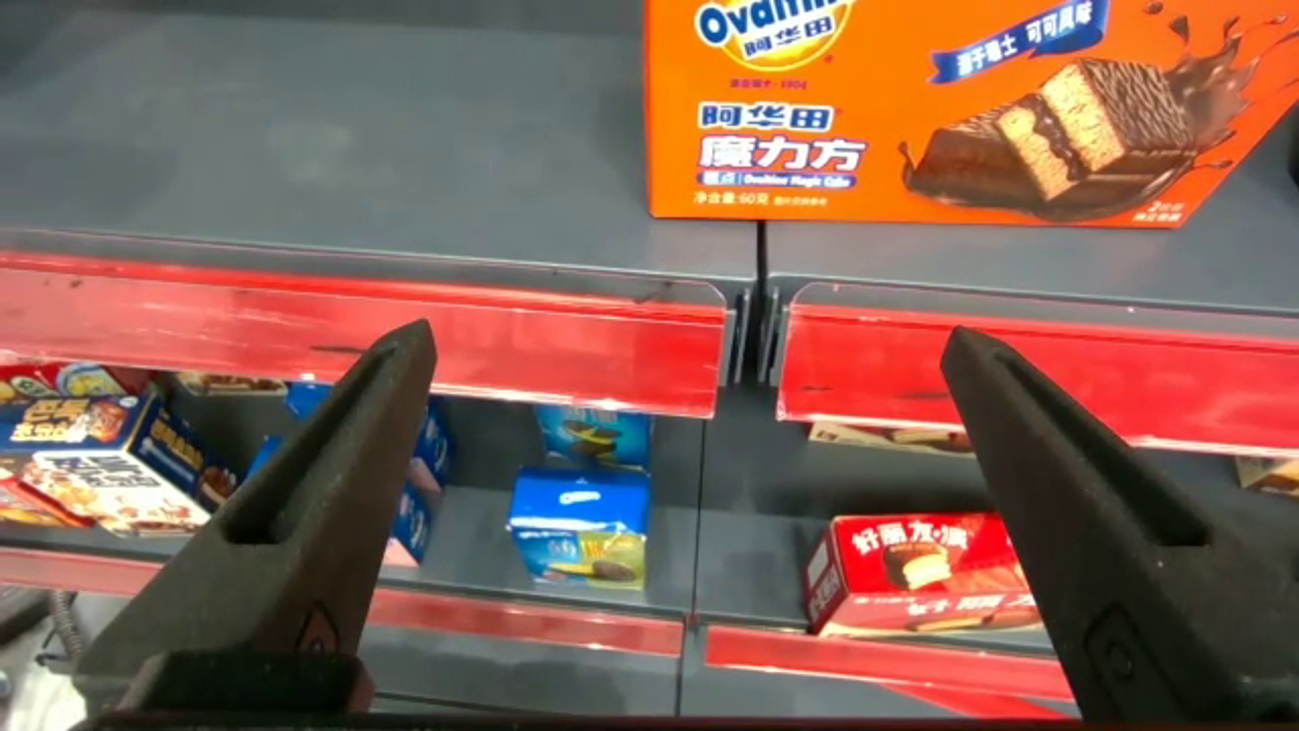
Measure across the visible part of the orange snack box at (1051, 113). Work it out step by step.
Actual size ≈ 17.1 cm
Endpoints: (648, 113), (1281, 113)
Apparent size = 1281 - 648 = 633 px
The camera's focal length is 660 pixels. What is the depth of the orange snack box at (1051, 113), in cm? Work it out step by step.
Distance from the camera = focal length * actual size / apparent size = 660 * 17.1 / 633 = 17.8 cm
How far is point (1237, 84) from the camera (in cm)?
17.1
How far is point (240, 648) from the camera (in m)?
0.064
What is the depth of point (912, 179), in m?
0.204
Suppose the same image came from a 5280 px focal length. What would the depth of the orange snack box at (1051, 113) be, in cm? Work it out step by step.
Distance from the camera = focal length * actual size / apparent size = 5280 * 17.1 / 633 = 142.6 cm
